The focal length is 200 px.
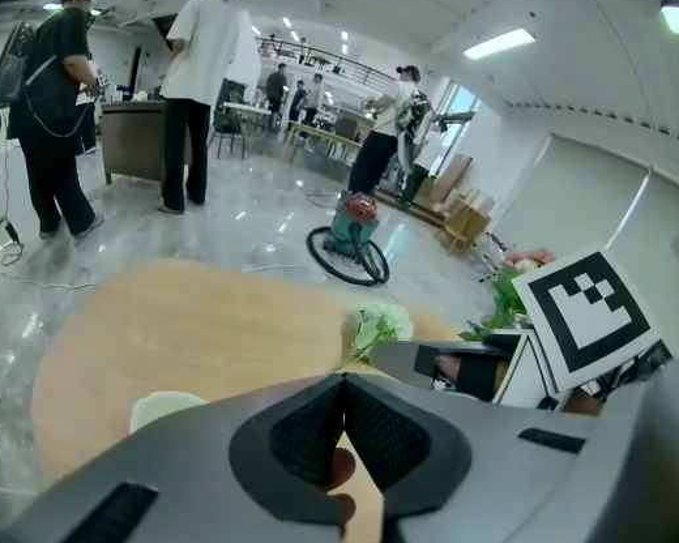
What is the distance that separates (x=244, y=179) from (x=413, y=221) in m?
2.513

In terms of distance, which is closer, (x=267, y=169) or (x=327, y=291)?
(x=327, y=291)

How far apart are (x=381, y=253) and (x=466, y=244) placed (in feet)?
5.733

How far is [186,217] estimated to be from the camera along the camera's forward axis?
4.024 ft

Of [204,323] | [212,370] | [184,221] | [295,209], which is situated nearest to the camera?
[212,370]

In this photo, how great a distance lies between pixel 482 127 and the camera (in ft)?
9.805

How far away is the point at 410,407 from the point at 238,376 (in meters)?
0.299

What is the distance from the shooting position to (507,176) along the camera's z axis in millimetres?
2516

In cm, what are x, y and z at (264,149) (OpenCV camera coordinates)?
(-143.4, -232.5, 329.7)

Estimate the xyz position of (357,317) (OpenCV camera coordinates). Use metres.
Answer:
(0.040, 0.106, 0.439)

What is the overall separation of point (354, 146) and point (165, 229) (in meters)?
2.814

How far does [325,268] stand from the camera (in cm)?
132.9

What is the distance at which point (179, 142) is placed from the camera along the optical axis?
0.941m

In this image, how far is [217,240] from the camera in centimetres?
117.1

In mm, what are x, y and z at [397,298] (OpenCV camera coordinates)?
(417, 193, 1373)

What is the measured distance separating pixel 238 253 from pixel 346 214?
75.8 cm

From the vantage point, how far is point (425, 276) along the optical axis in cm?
177.6

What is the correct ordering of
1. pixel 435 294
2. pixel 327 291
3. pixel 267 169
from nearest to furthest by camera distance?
pixel 327 291 < pixel 435 294 < pixel 267 169

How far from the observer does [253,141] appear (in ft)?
10.063

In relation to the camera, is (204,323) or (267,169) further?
(267,169)

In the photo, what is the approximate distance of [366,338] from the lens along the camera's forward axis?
36.0 centimetres

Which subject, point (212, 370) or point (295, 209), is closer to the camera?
point (212, 370)

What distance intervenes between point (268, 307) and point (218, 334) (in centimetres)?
11.3
